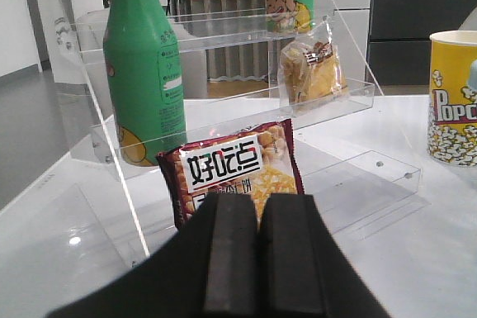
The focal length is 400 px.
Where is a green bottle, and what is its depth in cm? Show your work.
Pixel: (141, 49)
Opposite edges: (106, 62), (178, 51)
Apparent size = √((178 − 106)² + (62 − 51)²) = 73 px
Physical size ≈ 6.3 cm
Depth = focal length × physical size / apparent size = 400 × 6.3 / 73 = 34.5 cm
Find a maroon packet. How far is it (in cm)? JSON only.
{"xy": [249, 161], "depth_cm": 38.2}
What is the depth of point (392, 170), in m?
0.581
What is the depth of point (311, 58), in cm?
48.1
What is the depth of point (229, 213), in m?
0.103
